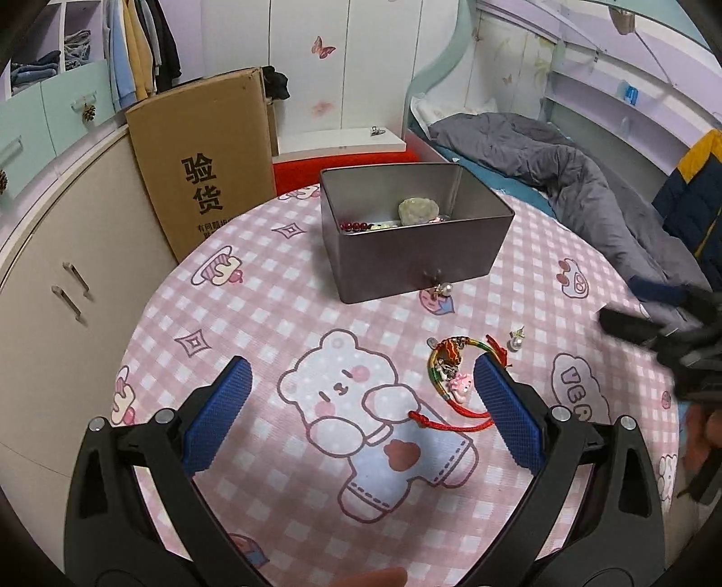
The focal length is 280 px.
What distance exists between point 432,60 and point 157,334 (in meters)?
1.748

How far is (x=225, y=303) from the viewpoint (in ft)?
0.685

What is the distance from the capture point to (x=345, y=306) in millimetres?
215

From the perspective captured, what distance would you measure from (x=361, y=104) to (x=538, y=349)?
61.53 inches

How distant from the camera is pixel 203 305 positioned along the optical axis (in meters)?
0.205

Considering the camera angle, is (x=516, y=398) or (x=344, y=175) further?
(x=344, y=175)

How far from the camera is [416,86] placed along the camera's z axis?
4.299ft

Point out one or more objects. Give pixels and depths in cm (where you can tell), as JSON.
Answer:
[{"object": "multicoloured cord bracelet", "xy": [454, 361]}, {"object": "round table", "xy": [253, 316], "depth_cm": 20.2}, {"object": "grey metal box", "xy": [415, 244], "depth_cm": 18.8}, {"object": "pale green stone", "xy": [418, 211], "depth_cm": 27.6}]

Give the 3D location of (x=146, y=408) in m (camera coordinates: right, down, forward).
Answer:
(-0.156, 0.094, 0.138)

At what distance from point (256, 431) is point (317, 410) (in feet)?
0.135

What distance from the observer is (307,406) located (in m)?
0.159

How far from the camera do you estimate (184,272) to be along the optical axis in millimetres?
228

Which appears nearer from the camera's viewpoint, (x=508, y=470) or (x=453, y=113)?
(x=508, y=470)

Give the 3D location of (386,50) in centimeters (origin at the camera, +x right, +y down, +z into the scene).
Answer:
(12.5, -122.7, 113.2)

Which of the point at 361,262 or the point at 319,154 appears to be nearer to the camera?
the point at 361,262

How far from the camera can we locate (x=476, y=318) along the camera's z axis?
210 mm

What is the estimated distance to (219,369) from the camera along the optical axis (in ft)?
0.557

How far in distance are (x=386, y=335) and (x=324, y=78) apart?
149.6 cm
